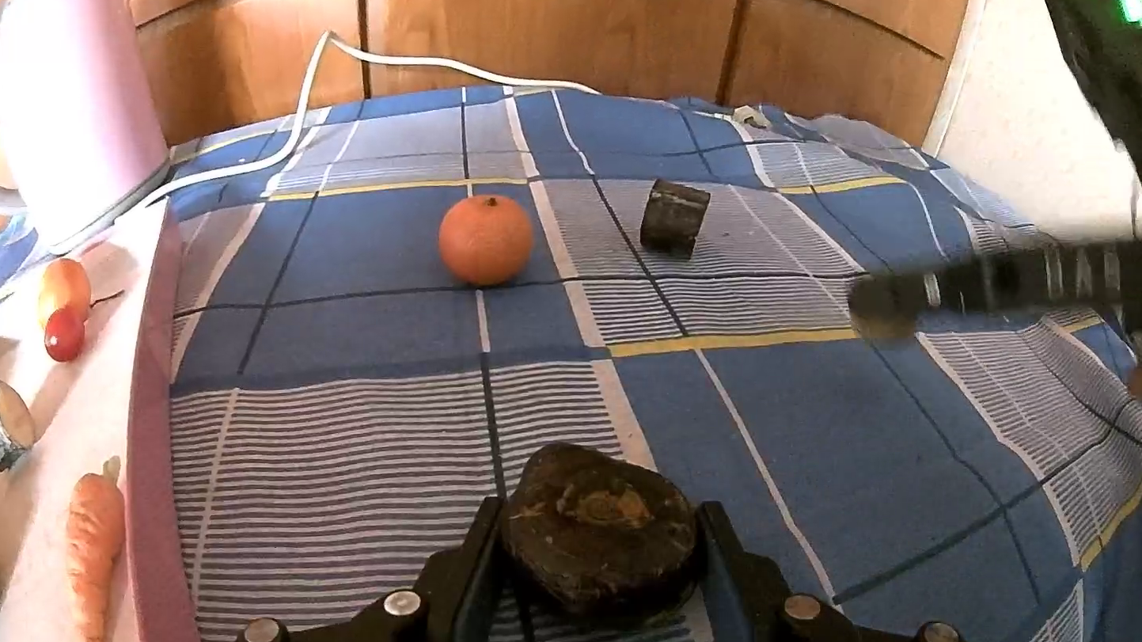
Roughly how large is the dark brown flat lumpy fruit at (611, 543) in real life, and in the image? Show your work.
True size ≈ 4.3 cm
Endpoints: (506, 505), (697, 574)
Size in pixels = √((697 − 506)² + (574 − 505)²) = 203 px
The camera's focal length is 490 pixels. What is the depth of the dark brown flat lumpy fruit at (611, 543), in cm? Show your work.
Depth = focal length × true size / size in pixels = 490 × 4.3 / 203 = 10.4 cm
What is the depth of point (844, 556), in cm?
12.1
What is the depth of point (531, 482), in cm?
10.5
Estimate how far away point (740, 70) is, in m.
0.452
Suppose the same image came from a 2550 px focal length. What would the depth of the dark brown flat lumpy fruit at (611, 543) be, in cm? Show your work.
Depth = focal length × true size / size in pixels = 2550 × 4.3 / 203 = 54.0 cm
